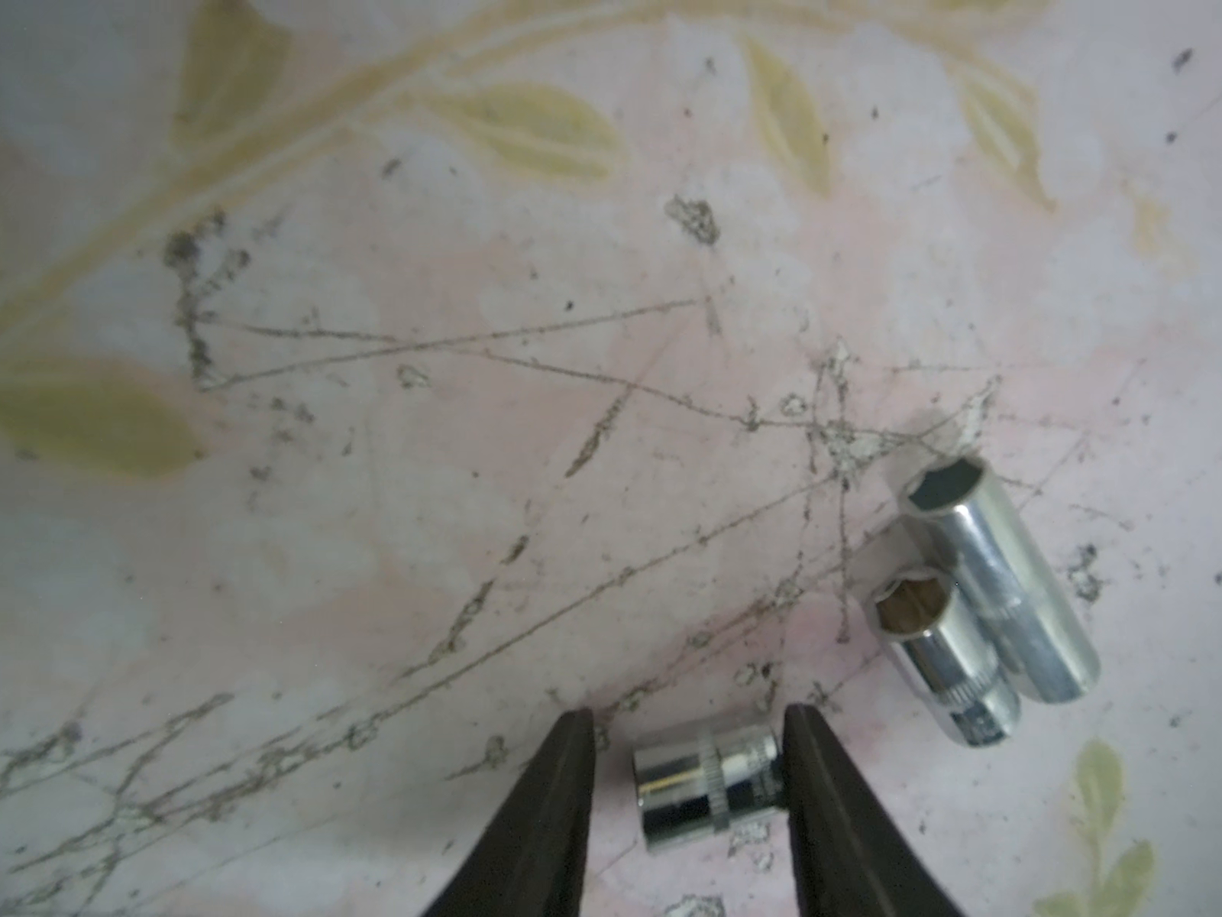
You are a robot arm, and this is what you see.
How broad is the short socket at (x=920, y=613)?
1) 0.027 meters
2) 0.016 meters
2
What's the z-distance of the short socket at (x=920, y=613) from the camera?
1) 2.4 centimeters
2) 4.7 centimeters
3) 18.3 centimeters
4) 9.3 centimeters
4
